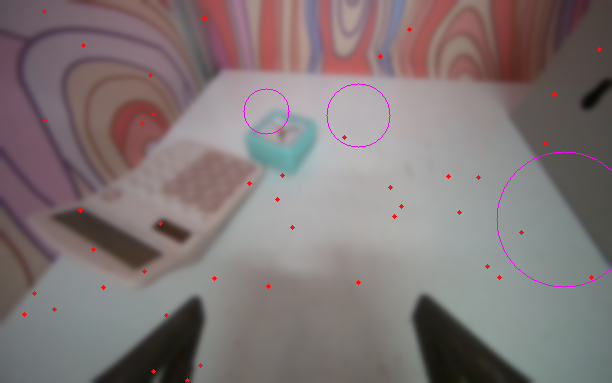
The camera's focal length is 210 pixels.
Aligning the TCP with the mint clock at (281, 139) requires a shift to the left.
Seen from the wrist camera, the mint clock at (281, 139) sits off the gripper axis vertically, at 29 mm up.
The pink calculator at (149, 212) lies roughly 159 mm from the fingertips.
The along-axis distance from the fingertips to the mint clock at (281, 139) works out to 165 mm.
